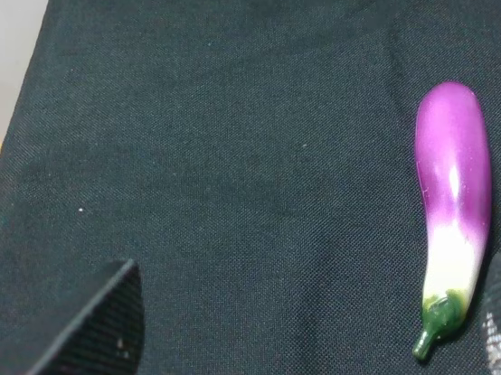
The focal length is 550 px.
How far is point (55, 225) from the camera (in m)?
0.391
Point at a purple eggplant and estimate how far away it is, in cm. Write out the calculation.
Position in the image: (450, 148)
Edge pixels: (451, 333), (453, 82)
Apparent span = sqrt((453 - 451)^2 + (333 - 82)^2) = 251 px
Physical span ≈ 17.8 cm
Distance from the camera = focal length * physical span / apparent span = 550 * 17.8 / 251 = 39.0 cm
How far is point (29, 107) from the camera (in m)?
0.447
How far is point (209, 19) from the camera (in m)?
0.495
